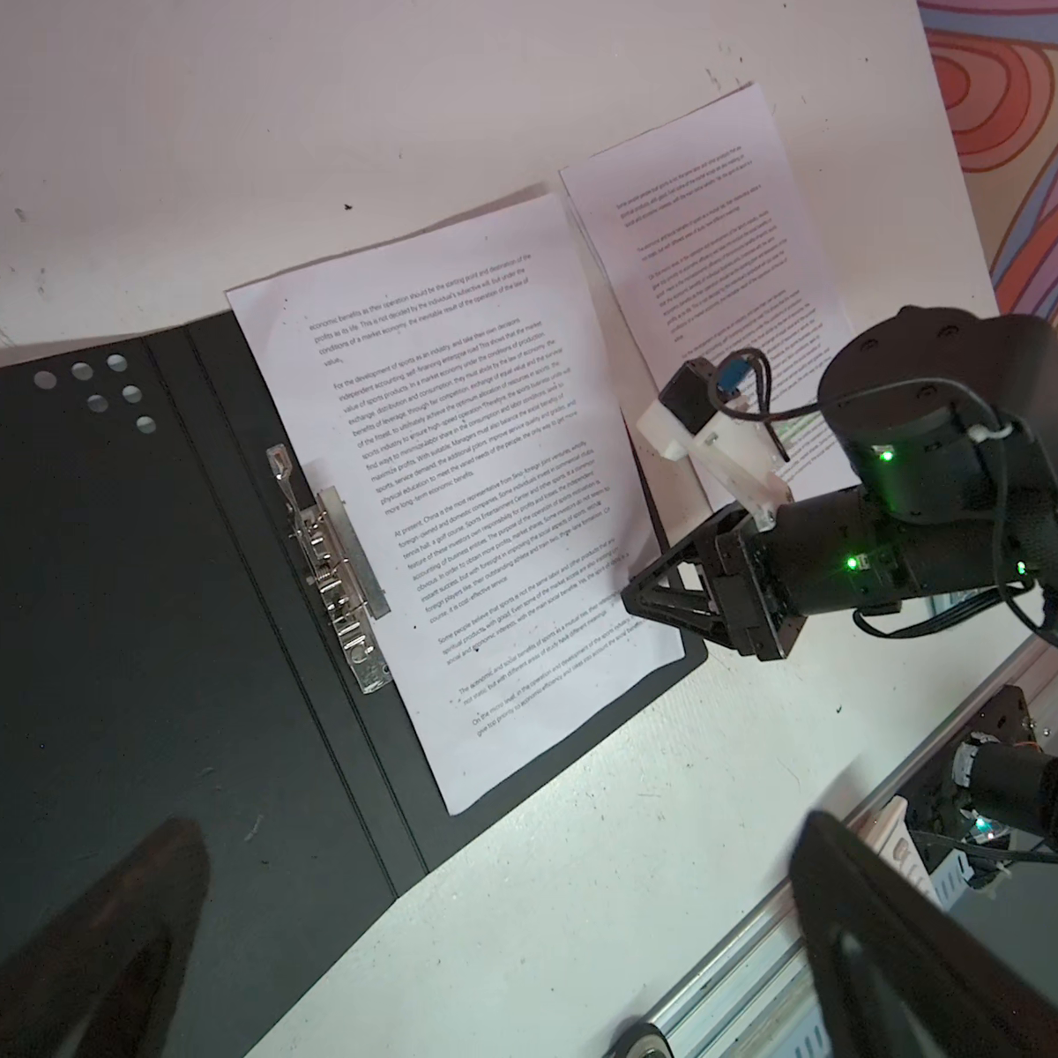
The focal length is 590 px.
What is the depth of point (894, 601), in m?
0.286
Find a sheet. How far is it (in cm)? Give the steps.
Pixel: (428, 346)
Edges: (391, 244), (593, 713)
Span in the image = sqrt((593 - 391)^2 + (713 - 244)^2) = 511 px
Physical span ≈ 29.8 cm
Distance = focal length * physical span / span in the image = 590 * 29.8 / 511 = 34.4 cm
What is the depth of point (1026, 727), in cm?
56.1
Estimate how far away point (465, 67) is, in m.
0.373
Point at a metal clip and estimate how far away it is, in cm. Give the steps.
Pixel: (346, 582)
Edges: (284, 446), (389, 681)
Span in the image = sqrt((389 - 284)^2 + (681 - 446)^2) = 257 px
Physical span ≈ 13.3 cm
Distance = focal length * physical span / span in the image = 590 * 13.3 / 257 = 30.5 cm
